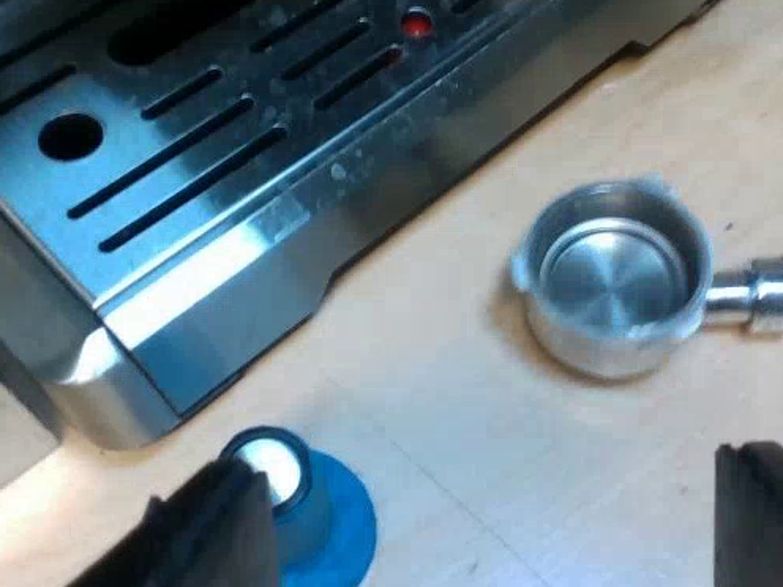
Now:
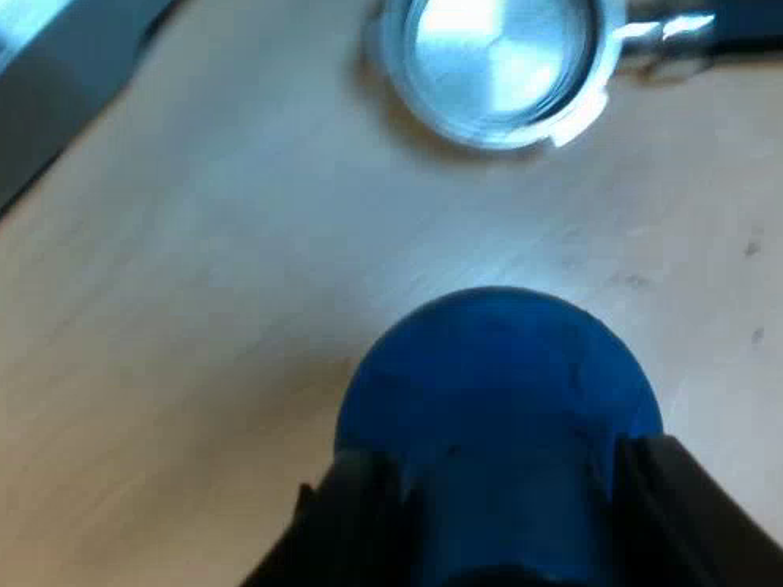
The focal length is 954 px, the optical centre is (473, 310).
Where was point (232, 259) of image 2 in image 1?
[375, 465]
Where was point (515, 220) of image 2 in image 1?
[630, 447]
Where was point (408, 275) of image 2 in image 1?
[531, 490]
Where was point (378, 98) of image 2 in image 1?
[510, 340]
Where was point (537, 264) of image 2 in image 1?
[652, 488]
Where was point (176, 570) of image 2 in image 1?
out of view
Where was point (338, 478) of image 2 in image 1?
on the gripper
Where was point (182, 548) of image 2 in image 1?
out of view
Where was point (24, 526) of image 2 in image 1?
out of view
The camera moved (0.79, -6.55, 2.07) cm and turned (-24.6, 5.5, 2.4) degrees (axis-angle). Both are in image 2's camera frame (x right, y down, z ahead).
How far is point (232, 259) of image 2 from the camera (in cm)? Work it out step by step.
Match in image 1: (375, 465)
Lens distortion: small
With the camera's turn undone = (375, 465) rotated by (24.6, -5.5, -2.4) degrees = (274, 53)
Shift in y = 53 - 259 = -206 px
Pixels from centre = 53 - 310 = -257 px
Depth = (focal length · move down - pixels from centre · move ahead) / shift = (954 · (-6.55) - (-257) · 2.07) / (-206) = (-6248.7 - (-531.99)) / (-206) = -5716.71 / (-206) = 27.8 cm
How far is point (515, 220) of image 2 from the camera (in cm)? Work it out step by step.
Match in image 1: (630, 447)
Lens distortion: small
With the camera's turn undone = (630, 447) rotated by (24.6, -5.5, -2.4) degrees = (536, 24)
Shift in y = 24 - 220 = -196 px
Pixels from centre = 24 - 310 = -286 px
Depth = (focal length · move down - pixels from centre · move ahead) / shift = (954 · (-6.55) - (-286) · 2.07) / (-196) = (-6248.7 - (-592.02)) / (-196) = -5656.68 / (-196) = 28.9 cm
